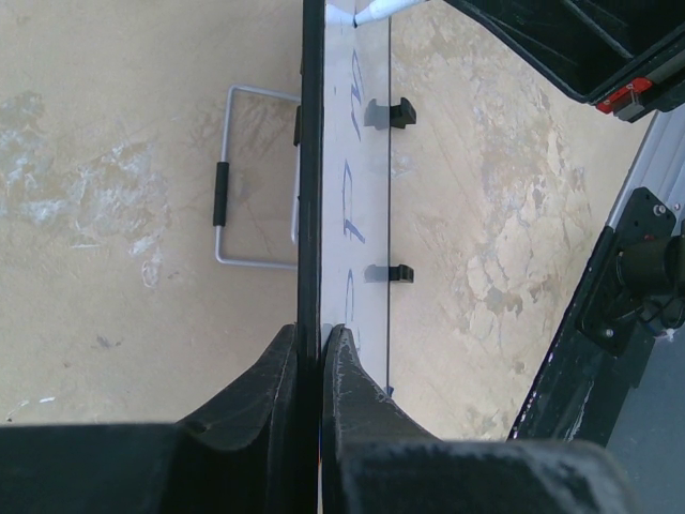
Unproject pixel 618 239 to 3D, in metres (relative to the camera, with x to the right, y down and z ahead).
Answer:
(0.319, -0.020, 0.530)

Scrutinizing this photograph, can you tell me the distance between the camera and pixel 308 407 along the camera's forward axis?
110 mm

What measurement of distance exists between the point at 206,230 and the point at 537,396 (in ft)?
1.22

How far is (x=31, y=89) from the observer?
1.116ft

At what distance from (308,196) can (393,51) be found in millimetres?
389

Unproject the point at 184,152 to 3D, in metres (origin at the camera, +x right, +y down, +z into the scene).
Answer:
(-0.129, -0.085, 0.375)

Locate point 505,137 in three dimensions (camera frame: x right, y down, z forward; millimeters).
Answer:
(175, -128, 495)

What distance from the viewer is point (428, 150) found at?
459 mm

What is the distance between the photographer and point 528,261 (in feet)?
1.61

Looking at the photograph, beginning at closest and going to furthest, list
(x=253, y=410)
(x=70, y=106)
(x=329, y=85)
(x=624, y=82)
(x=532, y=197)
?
(x=253, y=410), (x=329, y=85), (x=624, y=82), (x=70, y=106), (x=532, y=197)

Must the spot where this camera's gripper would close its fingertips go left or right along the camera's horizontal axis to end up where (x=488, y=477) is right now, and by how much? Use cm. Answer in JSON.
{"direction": "right", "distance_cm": 1.9}

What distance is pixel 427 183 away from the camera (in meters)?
0.46

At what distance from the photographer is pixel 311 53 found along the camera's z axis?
0.402 ft

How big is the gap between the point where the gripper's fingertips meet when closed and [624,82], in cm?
14.9

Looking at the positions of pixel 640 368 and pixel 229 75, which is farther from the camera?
pixel 640 368

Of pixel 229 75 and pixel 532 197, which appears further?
pixel 532 197

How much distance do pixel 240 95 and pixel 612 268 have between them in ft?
1.44

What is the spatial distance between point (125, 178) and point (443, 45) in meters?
0.34

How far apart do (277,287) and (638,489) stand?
466 millimetres

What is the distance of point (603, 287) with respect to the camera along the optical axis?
0.51 m

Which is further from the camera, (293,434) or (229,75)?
(229,75)

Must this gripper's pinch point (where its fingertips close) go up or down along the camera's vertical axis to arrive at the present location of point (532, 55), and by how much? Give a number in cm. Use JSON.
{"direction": "up", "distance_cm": 10.4}

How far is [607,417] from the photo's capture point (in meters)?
0.50

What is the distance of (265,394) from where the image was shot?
0.290 feet

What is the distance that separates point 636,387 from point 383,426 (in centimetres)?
56.7

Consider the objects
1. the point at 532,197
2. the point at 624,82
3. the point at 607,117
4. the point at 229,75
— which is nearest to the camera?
the point at 624,82

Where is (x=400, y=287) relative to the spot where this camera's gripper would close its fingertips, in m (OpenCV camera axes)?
(0.064, 0.003, 0.287)
